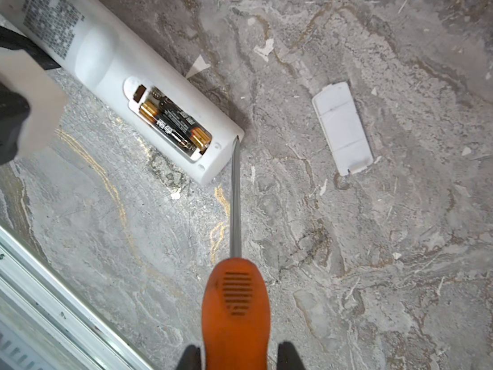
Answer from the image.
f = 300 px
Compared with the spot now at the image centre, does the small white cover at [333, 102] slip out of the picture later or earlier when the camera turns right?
later
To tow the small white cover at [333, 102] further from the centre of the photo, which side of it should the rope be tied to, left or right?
right
